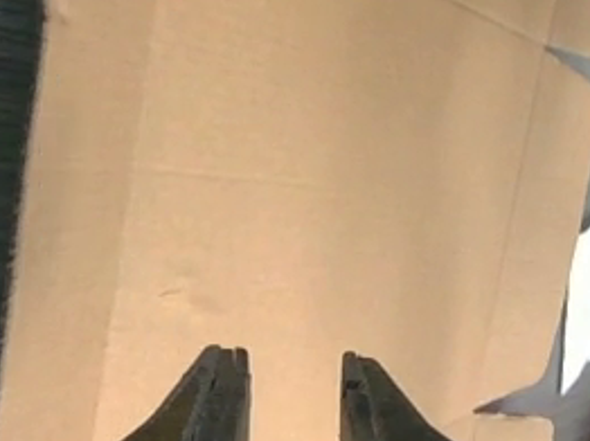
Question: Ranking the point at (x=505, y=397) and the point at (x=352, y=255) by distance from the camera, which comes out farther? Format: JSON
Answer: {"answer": "point at (x=505, y=397)"}

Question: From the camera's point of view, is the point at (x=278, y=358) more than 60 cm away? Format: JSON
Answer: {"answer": false}

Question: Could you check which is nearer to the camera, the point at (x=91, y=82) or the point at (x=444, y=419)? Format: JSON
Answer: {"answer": "point at (x=91, y=82)"}

